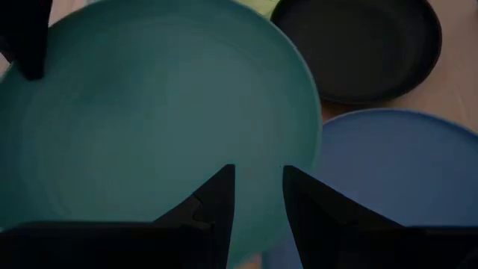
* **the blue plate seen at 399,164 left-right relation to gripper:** right
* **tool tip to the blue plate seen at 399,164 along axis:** 0.137 m
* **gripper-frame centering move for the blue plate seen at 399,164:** right by 0.160 m, then down by 0.060 m
